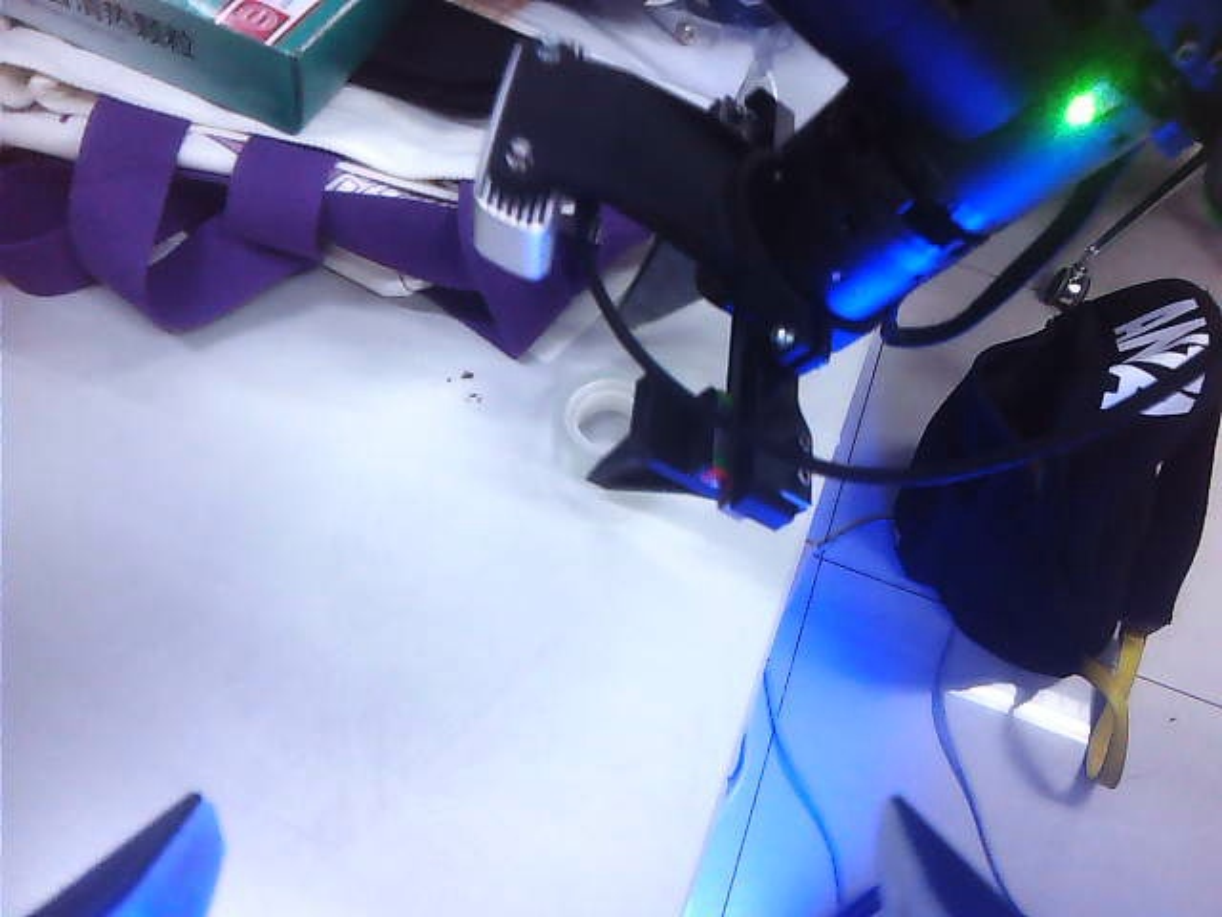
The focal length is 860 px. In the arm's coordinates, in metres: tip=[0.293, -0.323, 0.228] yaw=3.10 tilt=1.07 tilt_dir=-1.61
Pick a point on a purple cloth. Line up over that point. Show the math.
Purple cloth: at (86, 224)
Spot straight below the gripper: below the picture
Offset right in the picture ~ -0.198 m
Offset up in the picture ~ 0.227 m
Picture right, in the arm's axes = (cos(yaw), sin(yaw)) = (cos(3.10), sin(3.10)) = (-0.999, 0.042)
Picture up, in the arm's axes = (-sin(yaw), cos(yaw)) = (-0.042, -0.999)
Move = offset right * picture right + offset up * picture up = -0.198 * (-0.999, 0.042) + 0.227 * (-0.042, -0.999) = (0.188, -0.235) m
Target = tip + move = (0.293, -0.323) + (0.188, -0.235) = (0.481, -0.558) m
Length of the move = sqrt(0.188**2 + (-0.235)**2) = 0.301 m
Lined up before the move (within 0.02 m)? 0.301 >= 0.02, so no
